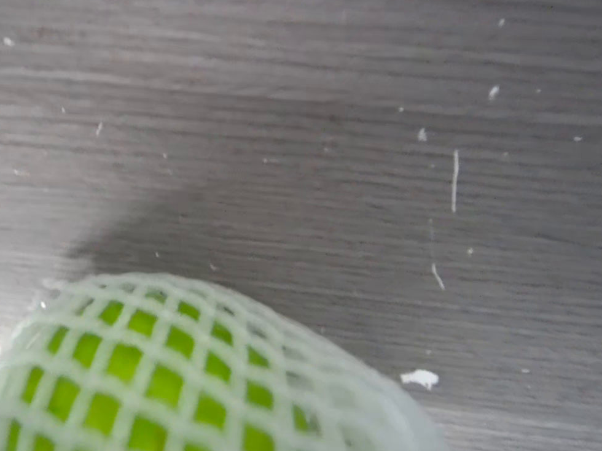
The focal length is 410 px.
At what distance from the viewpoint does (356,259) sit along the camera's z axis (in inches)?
5.23

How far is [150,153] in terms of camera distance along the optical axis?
0.377 feet

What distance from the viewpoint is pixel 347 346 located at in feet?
0.445

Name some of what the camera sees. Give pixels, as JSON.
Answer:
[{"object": "foam net", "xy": [237, 339]}]

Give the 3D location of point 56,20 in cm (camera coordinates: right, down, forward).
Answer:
(-6.9, -5.6, 10.4)

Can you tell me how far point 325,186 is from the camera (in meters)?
0.128

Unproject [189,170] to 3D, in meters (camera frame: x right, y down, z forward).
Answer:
(-0.033, -0.015, 0.118)

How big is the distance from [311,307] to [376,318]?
0.063 ft

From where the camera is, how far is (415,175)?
5.25 inches

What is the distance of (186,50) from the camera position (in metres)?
0.114

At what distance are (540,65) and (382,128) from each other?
4.3cm

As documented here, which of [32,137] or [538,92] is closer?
[32,137]

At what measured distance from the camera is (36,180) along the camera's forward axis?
10.8 cm

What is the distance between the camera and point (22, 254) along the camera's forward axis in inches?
4.30

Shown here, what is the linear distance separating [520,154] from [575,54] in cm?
2.7

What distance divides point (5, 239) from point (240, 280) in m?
0.074
